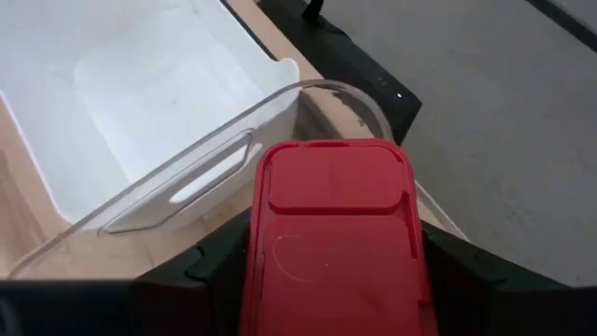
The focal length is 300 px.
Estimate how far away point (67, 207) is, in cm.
14.4
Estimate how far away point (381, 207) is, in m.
0.082
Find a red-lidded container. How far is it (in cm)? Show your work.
Position in the image: (331, 232)
Endpoints: (249, 237), (422, 237)
Size in pixels = 422 - 249 = 173 px
Real size ≈ 4.7 cm
Depth = focal length × real size / size in pixels = 300 × 4.7 / 173 = 8.2 cm
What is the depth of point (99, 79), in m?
0.253
